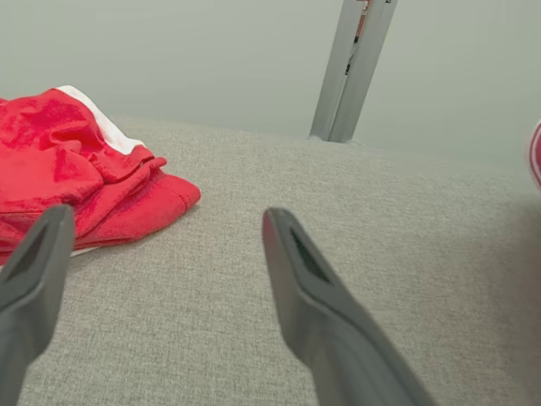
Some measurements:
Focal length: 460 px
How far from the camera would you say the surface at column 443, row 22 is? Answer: 749 mm
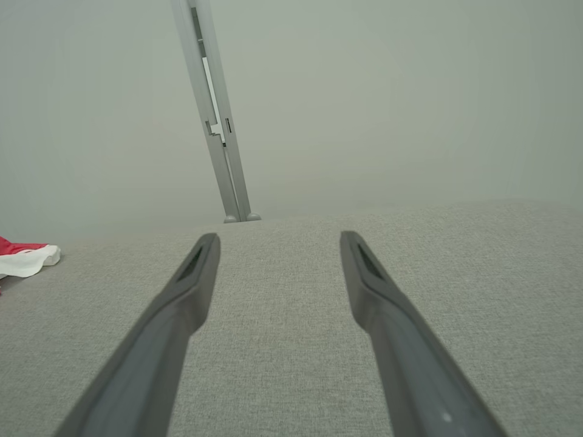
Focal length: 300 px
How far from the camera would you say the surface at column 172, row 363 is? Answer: 67 mm
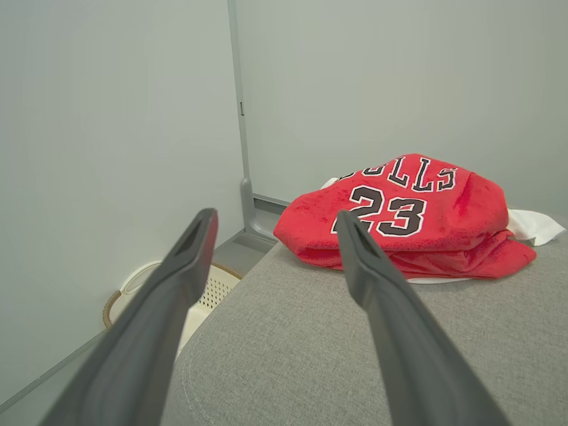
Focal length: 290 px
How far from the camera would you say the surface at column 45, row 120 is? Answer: 400 mm
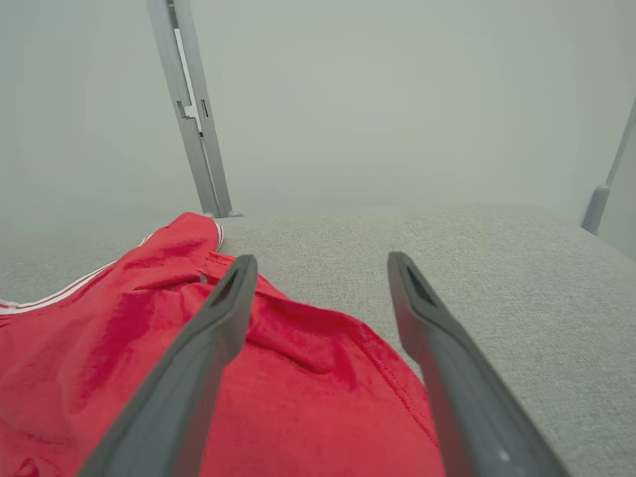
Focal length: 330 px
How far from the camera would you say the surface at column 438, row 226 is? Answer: 413 mm
